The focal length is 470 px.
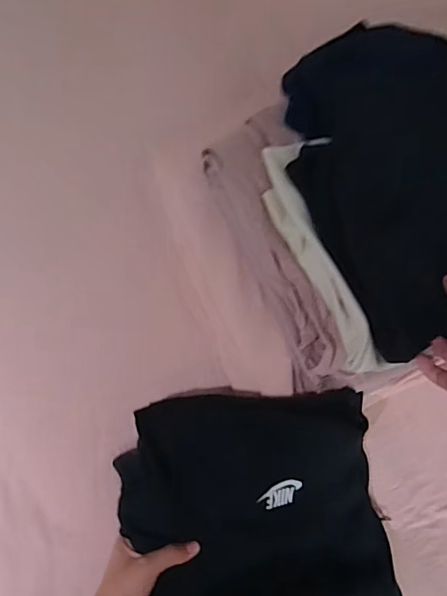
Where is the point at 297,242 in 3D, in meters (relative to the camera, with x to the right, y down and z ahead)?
(0.068, -0.048, 0.463)

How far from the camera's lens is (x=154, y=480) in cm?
46.1

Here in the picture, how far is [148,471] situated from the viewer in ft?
1.512

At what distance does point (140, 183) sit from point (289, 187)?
182 mm

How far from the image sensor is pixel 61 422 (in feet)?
1.730

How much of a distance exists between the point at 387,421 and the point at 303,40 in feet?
1.523

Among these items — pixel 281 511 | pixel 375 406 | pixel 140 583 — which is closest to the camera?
pixel 140 583

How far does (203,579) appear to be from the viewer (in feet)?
1.488

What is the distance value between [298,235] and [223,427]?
0.686 feet

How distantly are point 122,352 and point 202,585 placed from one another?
0.276m

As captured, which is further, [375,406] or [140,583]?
[375,406]

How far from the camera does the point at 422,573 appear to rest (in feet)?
1.727

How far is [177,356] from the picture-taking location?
55.1cm

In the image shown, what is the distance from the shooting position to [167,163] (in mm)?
536

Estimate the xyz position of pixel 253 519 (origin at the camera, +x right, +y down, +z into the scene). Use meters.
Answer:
(0.033, 0.241, 0.480)

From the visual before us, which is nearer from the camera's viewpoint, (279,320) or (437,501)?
(279,320)

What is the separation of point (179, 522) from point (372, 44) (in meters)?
0.513

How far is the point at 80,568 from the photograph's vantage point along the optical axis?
0.499 m

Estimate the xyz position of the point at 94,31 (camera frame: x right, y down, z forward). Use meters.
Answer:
(-0.145, -0.287, 0.583)

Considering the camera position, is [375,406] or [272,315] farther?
[375,406]

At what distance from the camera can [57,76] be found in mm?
573

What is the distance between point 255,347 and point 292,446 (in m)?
0.118

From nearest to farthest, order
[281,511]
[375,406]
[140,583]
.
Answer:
[140,583], [281,511], [375,406]
